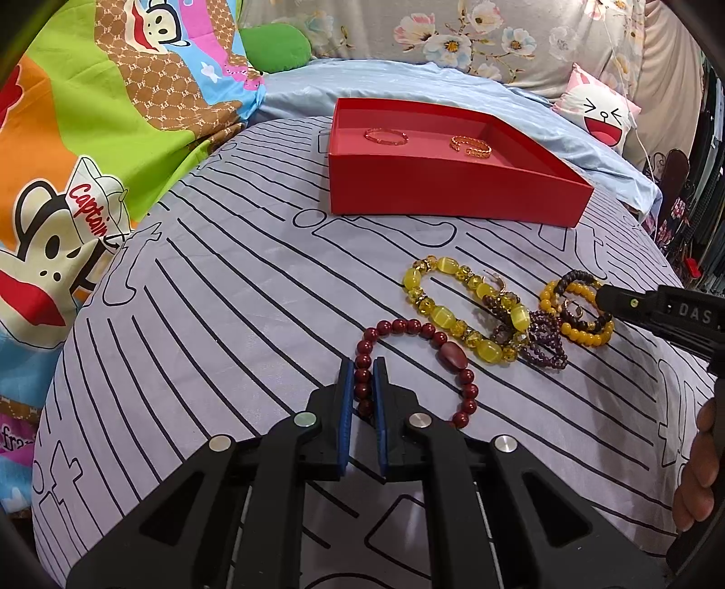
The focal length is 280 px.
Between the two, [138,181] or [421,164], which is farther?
[138,181]

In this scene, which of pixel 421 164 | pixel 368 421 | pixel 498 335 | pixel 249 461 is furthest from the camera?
pixel 421 164

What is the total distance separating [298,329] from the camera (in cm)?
14.1

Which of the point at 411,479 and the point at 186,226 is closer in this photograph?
the point at 411,479

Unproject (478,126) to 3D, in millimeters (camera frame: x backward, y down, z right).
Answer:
(-348, -260, 179)

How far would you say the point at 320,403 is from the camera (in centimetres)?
9.0

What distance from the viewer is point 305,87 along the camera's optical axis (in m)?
0.444

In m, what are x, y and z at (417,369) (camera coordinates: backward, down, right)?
(-0.130, 0.037, 0.026)

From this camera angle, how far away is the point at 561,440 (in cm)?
10.1

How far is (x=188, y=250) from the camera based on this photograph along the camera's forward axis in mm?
176

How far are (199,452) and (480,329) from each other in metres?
0.143

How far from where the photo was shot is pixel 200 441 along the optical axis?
9.8 cm

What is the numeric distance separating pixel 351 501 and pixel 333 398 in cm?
4.7

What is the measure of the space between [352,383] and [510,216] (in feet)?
0.636

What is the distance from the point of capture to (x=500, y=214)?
0.206 m

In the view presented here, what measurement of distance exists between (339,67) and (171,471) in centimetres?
116.5

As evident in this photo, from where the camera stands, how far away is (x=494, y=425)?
0.361ft

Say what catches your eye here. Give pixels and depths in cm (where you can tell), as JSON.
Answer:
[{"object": "red bracelet", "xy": [410, 362]}, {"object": "bed", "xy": [226, 308], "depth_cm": 14.6}]
